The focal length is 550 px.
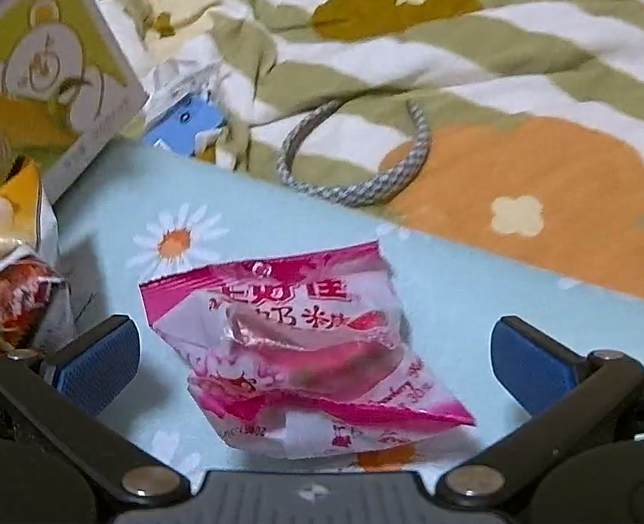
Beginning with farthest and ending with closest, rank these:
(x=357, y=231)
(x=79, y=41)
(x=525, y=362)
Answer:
(x=79, y=41) > (x=357, y=231) > (x=525, y=362)

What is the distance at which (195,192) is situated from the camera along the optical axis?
0.280 m

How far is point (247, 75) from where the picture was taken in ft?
2.018

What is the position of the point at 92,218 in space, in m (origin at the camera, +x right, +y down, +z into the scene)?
(-0.127, -0.022, 0.287)

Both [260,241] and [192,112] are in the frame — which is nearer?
[260,241]

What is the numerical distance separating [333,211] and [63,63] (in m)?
0.170

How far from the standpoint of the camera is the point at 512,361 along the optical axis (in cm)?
12.4

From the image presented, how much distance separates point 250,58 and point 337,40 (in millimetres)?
111

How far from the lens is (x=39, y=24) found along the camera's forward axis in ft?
0.789

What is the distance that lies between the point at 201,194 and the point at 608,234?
31.7 cm

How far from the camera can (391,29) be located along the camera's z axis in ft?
2.010

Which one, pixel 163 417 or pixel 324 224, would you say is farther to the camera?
pixel 324 224

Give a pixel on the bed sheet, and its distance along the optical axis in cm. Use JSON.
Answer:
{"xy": [599, 328], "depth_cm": 18.6}

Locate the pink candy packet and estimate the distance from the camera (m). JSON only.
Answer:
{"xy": [303, 350], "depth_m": 0.154}

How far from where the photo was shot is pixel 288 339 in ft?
0.506

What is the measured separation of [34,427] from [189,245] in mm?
191

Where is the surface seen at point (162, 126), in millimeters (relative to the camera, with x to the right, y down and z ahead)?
(-182, -152, 596)

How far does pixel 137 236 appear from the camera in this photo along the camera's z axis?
0.269 meters

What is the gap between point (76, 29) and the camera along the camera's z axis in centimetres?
26.3
